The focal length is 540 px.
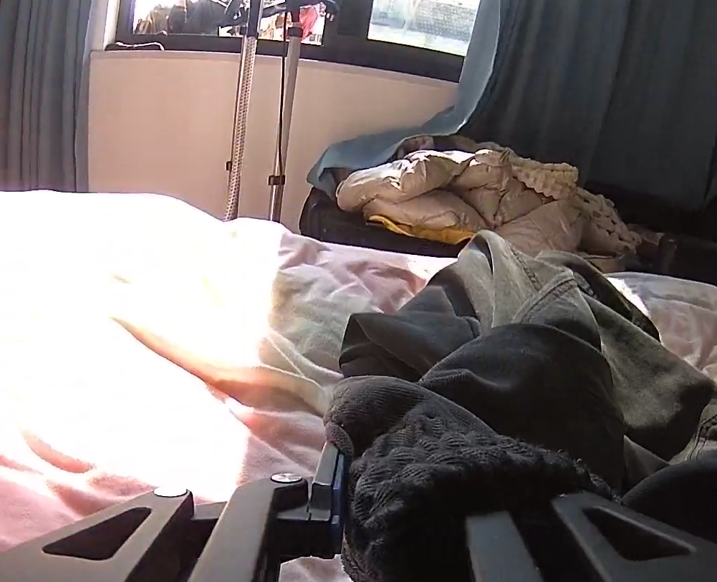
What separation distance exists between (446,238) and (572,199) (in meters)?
0.377

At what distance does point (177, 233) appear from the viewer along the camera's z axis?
0.538 metres

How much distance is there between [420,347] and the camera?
38.6cm

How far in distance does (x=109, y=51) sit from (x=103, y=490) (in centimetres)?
174.0

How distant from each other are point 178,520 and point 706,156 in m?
2.252

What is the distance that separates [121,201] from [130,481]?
404mm

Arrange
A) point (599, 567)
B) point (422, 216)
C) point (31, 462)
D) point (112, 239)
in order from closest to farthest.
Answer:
point (599, 567)
point (31, 462)
point (112, 239)
point (422, 216)

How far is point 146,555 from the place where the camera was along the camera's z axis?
0.220ft

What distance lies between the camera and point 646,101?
5.443 ft

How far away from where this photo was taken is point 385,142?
162.3 cm

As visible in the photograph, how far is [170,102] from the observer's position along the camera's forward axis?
1.631 metres

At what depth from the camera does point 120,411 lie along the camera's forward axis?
0.321 metres

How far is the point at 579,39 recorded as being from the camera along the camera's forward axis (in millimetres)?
1557

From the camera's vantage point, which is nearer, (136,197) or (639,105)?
(136,197)

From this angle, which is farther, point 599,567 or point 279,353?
point 279,353

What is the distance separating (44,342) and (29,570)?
0.358 metres

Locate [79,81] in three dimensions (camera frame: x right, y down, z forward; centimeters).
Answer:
(-92.4, -71.2, 152.2)

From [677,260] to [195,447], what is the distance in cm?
124.7

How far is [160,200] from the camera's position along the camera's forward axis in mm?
593

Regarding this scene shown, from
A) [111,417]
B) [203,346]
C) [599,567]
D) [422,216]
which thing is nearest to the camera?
[599,567]

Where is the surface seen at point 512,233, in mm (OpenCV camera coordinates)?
(379, -146, 1289)

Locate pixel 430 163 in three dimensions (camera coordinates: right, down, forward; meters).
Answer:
(0.169, -0.305, 1.253)

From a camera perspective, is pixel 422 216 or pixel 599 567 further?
pixel 422 216
